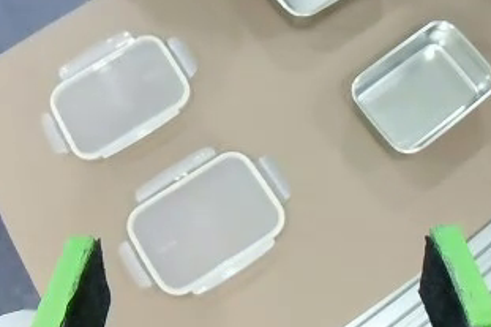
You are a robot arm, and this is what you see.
<question>I'd like to know the width of the plastic lid at pixel (133, 87). (Unit: centimetres) No need to be exact. Just the number.</question>
<answer>19</answer>
<question>Where along the depth axis is the plastic lid at pixel (133, 87), counting from the camera, in centimetres? No need to be exact. Just the number.</question>
<answer>79</answer>
